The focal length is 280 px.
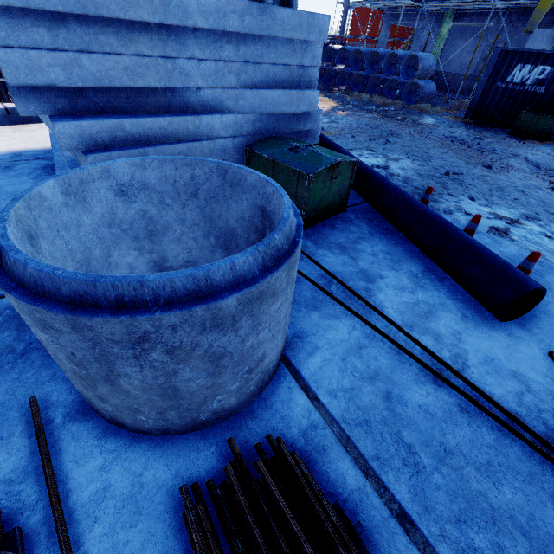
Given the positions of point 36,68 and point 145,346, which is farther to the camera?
point 36,68

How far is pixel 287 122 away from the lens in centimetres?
465

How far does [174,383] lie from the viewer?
1438 millimetres

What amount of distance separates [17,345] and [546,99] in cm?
1623

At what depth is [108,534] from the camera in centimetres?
144

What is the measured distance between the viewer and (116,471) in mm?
1651

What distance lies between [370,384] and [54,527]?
2.10 metres

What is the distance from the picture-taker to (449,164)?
6.61 meters

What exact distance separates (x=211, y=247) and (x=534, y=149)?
11.4 metres

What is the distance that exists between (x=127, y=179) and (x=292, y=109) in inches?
131

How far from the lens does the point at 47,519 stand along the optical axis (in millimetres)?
1468

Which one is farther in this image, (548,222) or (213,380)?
(548,222)

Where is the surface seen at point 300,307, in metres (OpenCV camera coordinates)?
(0.24, 0.31, 2.80)

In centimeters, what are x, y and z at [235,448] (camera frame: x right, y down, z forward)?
(-26, 105, 169)

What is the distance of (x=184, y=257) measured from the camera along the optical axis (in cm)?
282

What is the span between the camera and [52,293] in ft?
3.65

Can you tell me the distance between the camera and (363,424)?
197cm

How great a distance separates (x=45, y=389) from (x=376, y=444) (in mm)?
2359

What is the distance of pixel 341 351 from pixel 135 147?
11.3 ft

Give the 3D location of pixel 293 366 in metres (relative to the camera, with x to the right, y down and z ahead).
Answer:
(0.14, 0.74, 2.28)

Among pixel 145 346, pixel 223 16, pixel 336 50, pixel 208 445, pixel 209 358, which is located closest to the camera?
pixel 145 346

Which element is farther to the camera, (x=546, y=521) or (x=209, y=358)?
(x=546, y=521)

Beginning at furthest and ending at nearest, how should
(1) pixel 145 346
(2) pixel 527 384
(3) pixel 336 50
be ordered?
1. (3) pixel 336 50
2. (2) pixel 527 384
3. (1) pixel 145 346
